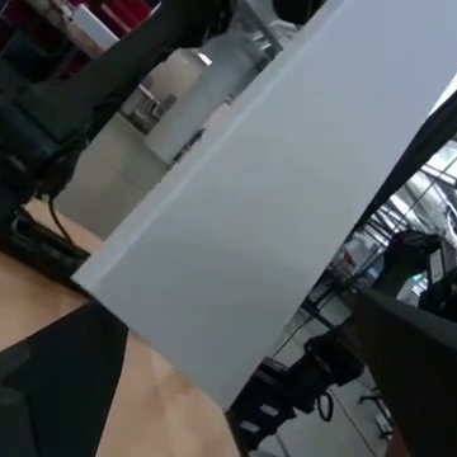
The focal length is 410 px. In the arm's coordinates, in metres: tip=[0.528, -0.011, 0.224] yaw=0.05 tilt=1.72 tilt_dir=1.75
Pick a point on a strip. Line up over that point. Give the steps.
Strip: at (304, 191)
Going straight down, the gripper lands at: (242, 304)
Error right in the picture ≈ -0.007 m, ignoring height (the point only appears right of the landing spot because of the viewpoint)
Error up in the picture ≈ 0.004 m
Picture right, in the arm's axes = (cos(yaw), sin(yaw)) = (cos(0.05), sin(0.05)) = (0.999, 0.050)
Picture up, in the arm's axes = (-sin(yaw), cos(yaw)) = (-0.050, 0.999)
Move = error right × picture right + error up × picture up = -0.007 × (0.999, 0.050) + 0.004 × (-0.050, 0.999) = (-0.007, 0.004) m
Target = tip + move = (0.528, -0.011) + (-0.007, 0.004) = (0.521, -0.007) m
Distance to move = √((-0.007)² + 0.004²) = 0.008 m
Lined up before moving (within 0.02 m)? 0.008 < 0.02, so yes
